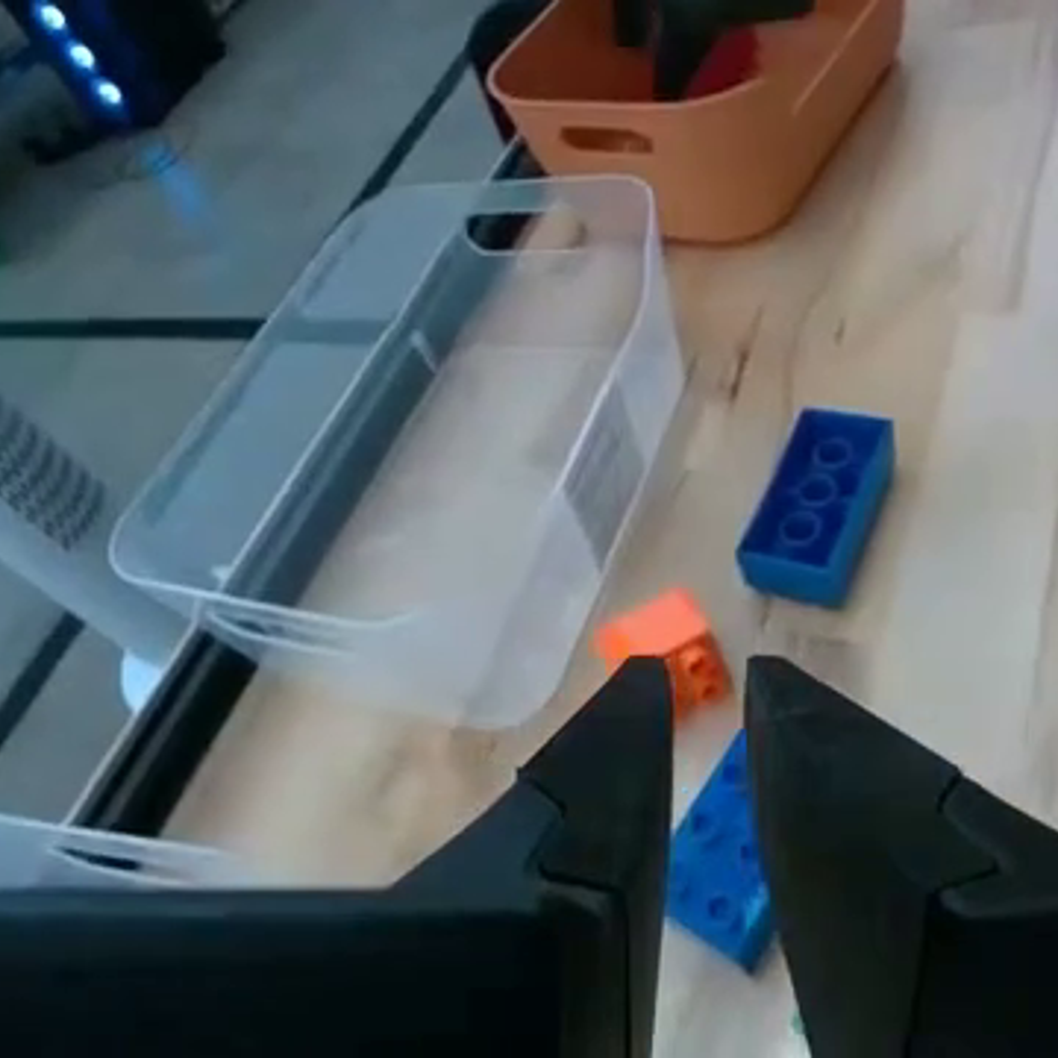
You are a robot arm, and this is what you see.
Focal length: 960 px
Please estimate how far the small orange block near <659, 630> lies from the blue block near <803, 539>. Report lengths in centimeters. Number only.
6.1

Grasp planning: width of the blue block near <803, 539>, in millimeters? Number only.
34

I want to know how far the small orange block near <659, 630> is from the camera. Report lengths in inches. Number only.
11.2

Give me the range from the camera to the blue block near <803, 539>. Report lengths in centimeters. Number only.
31.1

